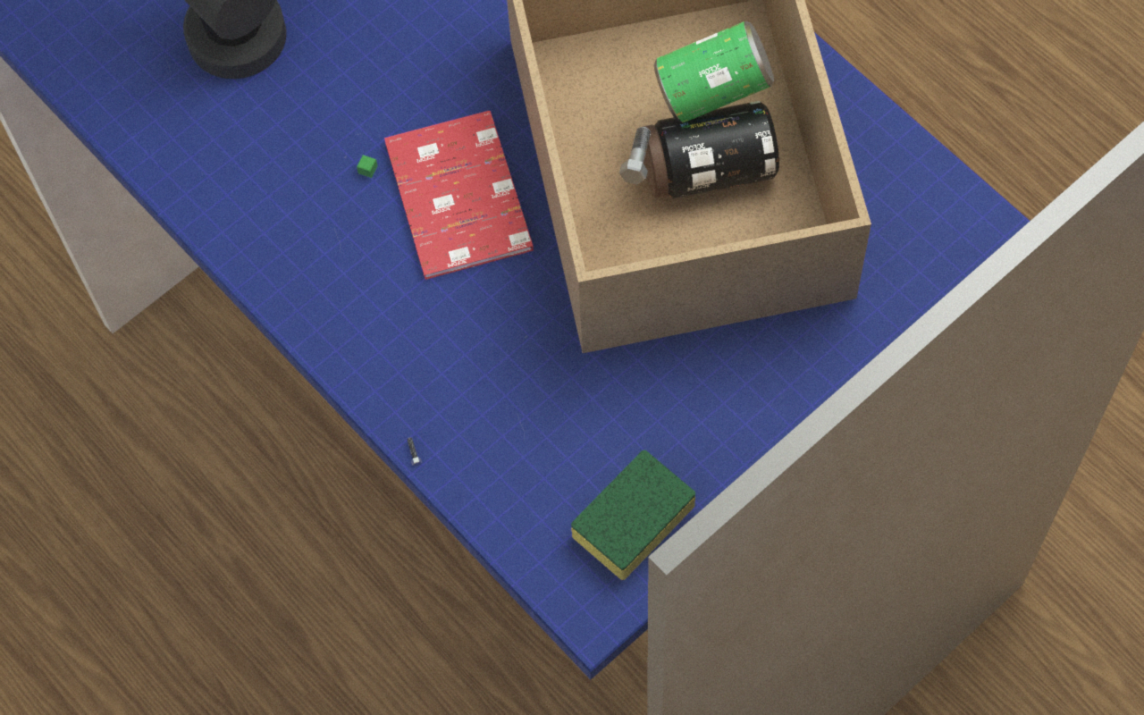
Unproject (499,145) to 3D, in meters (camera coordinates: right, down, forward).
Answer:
(-0.081, -0.235, 2.491)

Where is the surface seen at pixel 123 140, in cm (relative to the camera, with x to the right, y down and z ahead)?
(-50.2, -24.3, 252.0)

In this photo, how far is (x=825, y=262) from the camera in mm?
2315

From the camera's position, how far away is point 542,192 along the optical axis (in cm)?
247.7

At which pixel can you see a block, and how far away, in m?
(366,166), 2.478 m

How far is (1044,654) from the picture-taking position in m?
3.159

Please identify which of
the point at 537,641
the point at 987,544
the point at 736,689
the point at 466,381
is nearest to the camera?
the point at 736,689

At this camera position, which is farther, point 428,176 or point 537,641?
point 537,641

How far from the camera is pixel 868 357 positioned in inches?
93.84

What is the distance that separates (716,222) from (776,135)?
129mm

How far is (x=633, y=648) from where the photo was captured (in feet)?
10.434

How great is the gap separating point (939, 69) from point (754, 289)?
1339 mm

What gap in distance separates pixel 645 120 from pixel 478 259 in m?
0.254

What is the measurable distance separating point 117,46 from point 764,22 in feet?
2.423

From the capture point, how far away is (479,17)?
257.4 cm

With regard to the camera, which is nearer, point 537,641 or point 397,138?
point 397,138

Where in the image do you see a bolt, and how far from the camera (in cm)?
(637, 155), 237.1 cm

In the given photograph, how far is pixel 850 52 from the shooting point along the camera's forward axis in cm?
357.8

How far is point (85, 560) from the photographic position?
325.9cm
